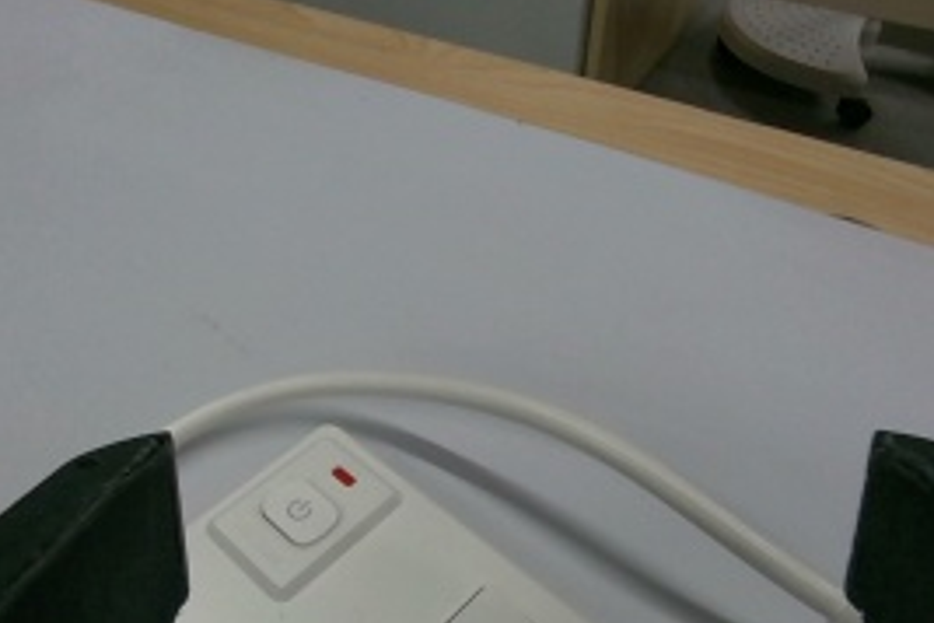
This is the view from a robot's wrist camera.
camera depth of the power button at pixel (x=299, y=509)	0.176 m
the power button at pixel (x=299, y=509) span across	0.013 m
